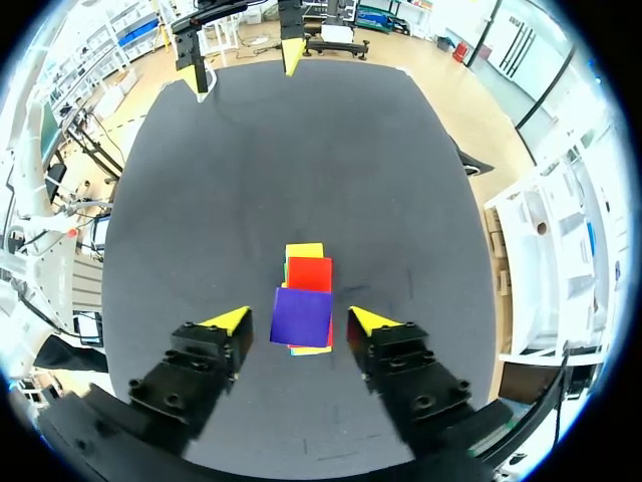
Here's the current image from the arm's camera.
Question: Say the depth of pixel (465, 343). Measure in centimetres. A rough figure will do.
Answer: 22 cm.

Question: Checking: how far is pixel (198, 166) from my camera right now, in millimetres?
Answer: 297 mm.

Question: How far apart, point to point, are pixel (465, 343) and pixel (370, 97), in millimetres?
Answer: 480 mm.

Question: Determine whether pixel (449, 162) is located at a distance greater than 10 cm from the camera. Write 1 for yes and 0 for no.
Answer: 1

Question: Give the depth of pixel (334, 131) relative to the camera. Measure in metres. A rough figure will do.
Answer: 0.32 m.

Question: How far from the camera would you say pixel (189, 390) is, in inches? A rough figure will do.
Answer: 2 in.

